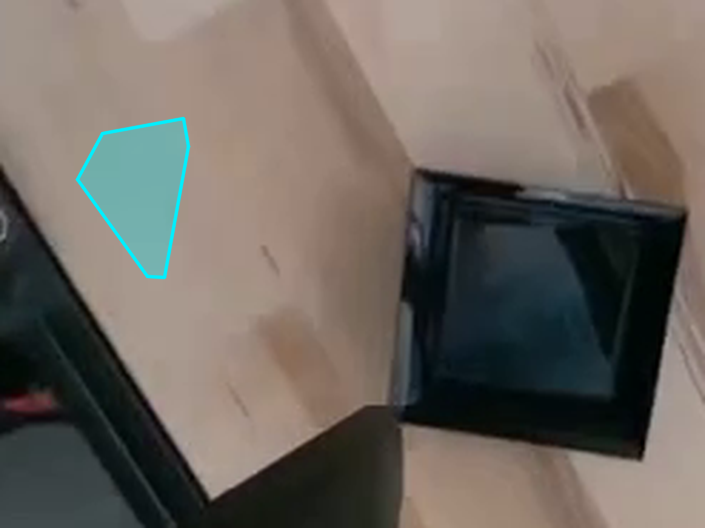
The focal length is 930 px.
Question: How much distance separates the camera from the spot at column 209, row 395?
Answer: It's about 25.5cm away.

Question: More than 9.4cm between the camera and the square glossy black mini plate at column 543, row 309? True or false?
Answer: true

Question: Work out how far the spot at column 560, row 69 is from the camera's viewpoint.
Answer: About 21.1cm from the camera.

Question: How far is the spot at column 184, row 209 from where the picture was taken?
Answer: It's about 24.4cm away.

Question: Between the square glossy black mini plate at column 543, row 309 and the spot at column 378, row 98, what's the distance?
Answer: Best guess: 6.4cm.

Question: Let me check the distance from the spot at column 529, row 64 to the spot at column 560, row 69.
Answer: About 0.7cm, straight-line.

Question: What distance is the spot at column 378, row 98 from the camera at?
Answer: That's 22.5cm.

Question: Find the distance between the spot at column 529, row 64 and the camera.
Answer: Looks like 21.3cm.

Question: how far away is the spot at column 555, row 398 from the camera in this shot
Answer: Roughly 21.8cm.

